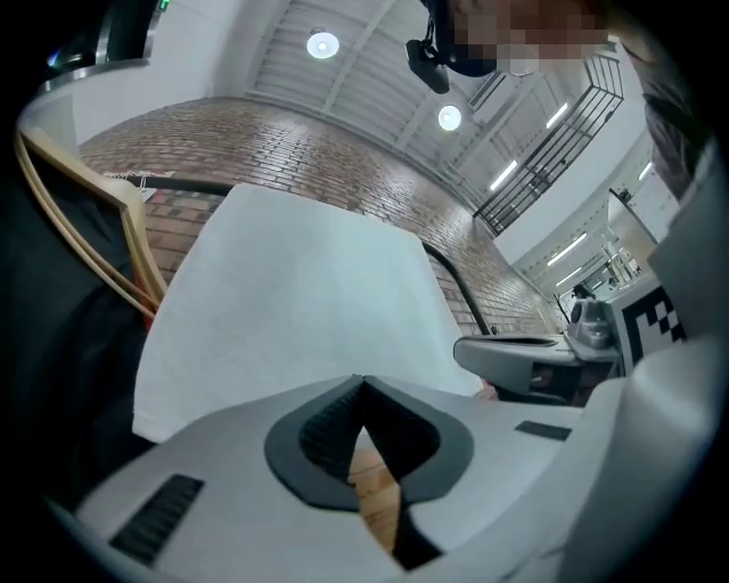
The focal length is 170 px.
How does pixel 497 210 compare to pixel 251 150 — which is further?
pixel 497 210

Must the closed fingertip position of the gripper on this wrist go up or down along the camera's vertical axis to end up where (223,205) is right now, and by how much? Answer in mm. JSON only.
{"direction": "up", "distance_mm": 171}

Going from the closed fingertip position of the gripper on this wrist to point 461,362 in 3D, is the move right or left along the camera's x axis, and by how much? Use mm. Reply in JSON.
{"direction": "right", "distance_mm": 80}

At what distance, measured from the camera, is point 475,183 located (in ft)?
14.194

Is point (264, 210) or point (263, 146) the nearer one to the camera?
point (264, 210)

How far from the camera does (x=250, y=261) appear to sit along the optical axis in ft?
0.584

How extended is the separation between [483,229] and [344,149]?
125.01 inches

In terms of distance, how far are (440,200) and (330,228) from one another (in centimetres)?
247.8

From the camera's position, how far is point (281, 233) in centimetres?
23.7

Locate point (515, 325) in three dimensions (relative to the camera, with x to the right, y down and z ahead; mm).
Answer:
(1257, 312, 1121)

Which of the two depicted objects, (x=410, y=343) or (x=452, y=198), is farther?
(x=452, y=198)

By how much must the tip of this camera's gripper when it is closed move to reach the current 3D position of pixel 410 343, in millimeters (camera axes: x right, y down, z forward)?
(57, 22, 111)

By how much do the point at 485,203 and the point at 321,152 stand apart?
3.766 metres

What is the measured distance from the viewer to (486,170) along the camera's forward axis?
3943mm

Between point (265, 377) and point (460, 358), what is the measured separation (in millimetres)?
177

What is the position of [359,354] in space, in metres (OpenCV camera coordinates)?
(-0.003, 0.073, 0.179)

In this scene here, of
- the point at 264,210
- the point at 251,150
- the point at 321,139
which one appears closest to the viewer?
the point at 264,210

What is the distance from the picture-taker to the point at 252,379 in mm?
132

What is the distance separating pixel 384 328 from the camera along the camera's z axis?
21.5 cm

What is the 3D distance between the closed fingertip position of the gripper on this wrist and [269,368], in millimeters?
101

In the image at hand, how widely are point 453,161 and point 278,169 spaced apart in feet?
17.303

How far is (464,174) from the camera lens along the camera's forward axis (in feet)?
13.435

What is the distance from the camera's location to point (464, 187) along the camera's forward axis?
14.188 feet

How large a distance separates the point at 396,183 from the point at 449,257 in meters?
0.970

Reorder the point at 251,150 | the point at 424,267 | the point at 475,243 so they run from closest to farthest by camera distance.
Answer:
the point at 424,267, the point at 251,150, the point at 475,243

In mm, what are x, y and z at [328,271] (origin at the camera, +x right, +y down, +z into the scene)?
(-47, -22, 234)

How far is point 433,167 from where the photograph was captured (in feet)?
12.868
